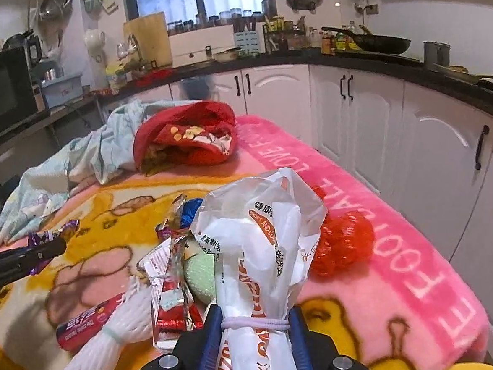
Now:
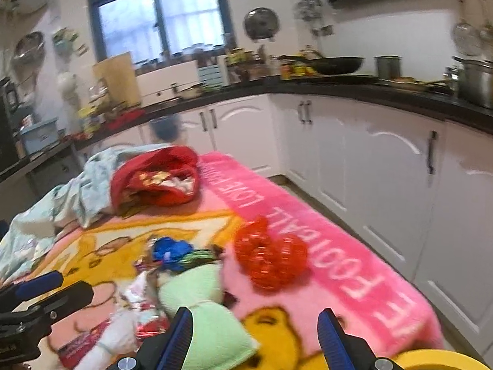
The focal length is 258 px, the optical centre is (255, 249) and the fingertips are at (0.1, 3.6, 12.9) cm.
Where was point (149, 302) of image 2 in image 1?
[173, 280]
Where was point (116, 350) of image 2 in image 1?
[126, 338]
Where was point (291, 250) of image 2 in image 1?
[355, 231]
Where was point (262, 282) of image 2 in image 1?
[316, 266]
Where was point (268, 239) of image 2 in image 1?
[327, 214]
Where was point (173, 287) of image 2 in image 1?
[203, 261]
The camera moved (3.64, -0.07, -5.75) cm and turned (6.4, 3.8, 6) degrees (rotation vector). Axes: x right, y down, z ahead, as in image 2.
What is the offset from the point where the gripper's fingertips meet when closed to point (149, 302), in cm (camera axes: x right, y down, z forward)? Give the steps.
In image 1: (173, 280)
Lens distortion: too large to triangulate
Depth ≈ 25.1 cm
Right of the camera ≈ -11.1 cm
Down from the camera ≈ 5.6 cm
Offset = (right, down, depth) − fingertips = (-11.1, 5.6, 25.1) − (0.1, 3.6, 12.9) = (-11.2, 2.0, 12.2) cm
Between the fingers? no
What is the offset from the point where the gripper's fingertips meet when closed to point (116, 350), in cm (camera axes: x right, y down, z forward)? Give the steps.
In image 1: (126, 338)
Lens distortion: too large to triangulate
Depth ≈ 22.4 cm
Right of the camera ≈ -14.3 cm
Down from the camera ≈ 10.5 cm
Offset = (right, down, depth) − fingertips = (-14.3, 10.5, 22.4) − (0.1, 3.6, 12.9) = (-14.4, 6.9, 9.5) cm
Between the fingers? no
